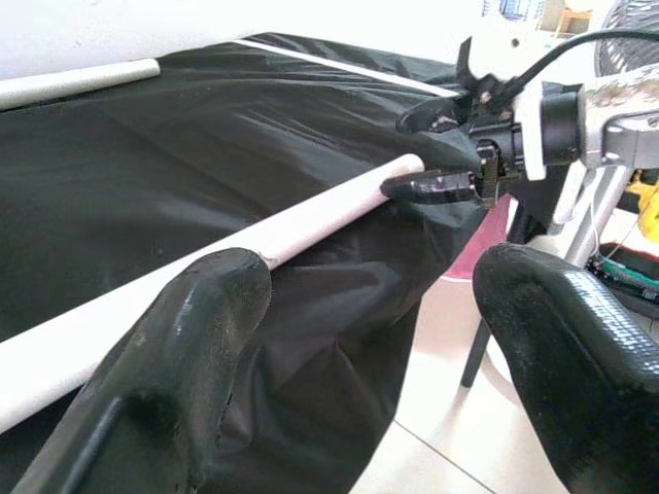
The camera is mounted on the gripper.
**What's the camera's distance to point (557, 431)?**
2.7 in.

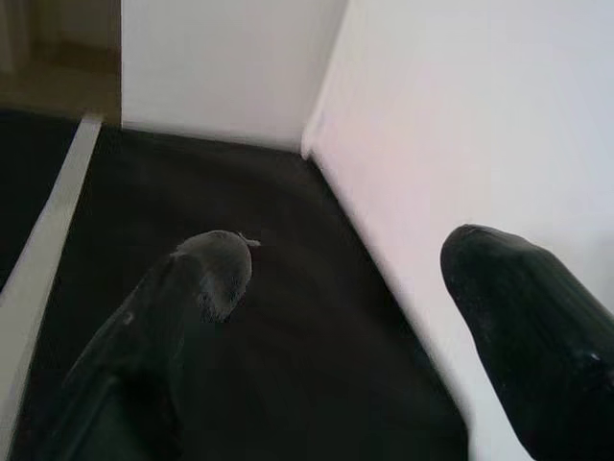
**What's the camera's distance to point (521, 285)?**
2.8 in.

